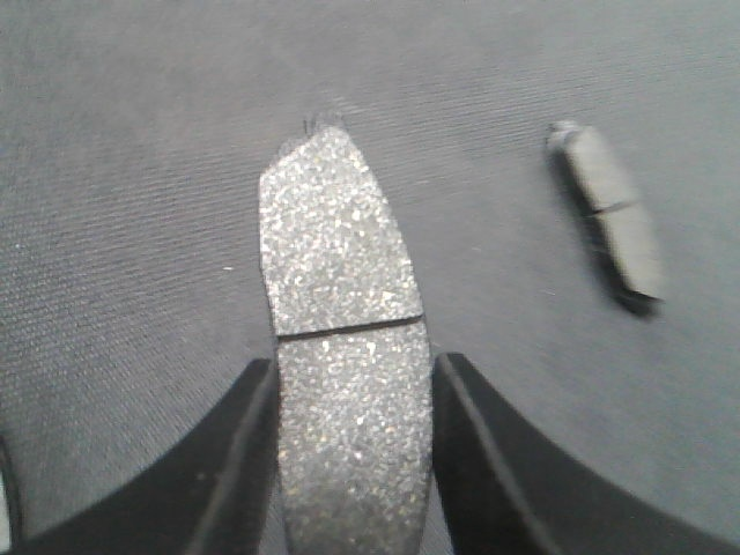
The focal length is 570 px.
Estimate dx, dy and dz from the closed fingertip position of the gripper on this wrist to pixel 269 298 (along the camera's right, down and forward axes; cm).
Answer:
(-2.0, -2.1, 0.5)

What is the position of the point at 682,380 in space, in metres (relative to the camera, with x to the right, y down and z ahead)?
(0.180, 0.068, 0.316)

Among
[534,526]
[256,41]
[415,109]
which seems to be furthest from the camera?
[415,109]

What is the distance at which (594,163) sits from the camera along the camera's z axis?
1.048ft

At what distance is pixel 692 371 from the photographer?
0.320 meters

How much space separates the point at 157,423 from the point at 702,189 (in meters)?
0.355

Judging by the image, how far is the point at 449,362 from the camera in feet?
0.367

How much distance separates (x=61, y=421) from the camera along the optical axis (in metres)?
0.197

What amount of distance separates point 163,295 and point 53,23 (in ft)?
0.406

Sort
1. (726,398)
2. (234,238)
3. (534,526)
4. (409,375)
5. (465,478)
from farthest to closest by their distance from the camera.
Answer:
1. (726,398)
2. (234,238)
3. (409,375)
4. (465,478)
5. (534,526)

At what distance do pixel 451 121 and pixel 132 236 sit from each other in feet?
0.567

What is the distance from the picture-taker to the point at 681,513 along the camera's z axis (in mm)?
290

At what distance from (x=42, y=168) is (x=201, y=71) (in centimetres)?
8.0

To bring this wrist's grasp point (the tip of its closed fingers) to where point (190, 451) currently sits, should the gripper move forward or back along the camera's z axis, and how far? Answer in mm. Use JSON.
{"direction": "back", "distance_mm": 39}

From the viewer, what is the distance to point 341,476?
116 millimetres

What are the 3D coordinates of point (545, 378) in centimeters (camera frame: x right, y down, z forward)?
(9.2, 6.0, 28.0)

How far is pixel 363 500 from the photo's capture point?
11.5 centimetres

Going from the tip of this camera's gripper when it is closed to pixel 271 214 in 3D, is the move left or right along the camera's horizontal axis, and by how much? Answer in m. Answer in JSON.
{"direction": "left", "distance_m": 0.020}

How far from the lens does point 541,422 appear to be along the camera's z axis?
272mm

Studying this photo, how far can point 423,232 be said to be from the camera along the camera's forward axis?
0.904 feet

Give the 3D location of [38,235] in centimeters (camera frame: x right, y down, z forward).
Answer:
(-11.8, -0.8, 21.1)

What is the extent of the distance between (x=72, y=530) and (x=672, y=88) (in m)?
0.436

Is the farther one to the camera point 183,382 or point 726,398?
point 726,398

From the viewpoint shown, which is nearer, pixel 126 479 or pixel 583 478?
pixel 583 478

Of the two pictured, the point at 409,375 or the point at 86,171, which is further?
the point at 86,171

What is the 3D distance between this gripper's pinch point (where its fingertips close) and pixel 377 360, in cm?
0.9

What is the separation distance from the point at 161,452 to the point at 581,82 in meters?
0.314
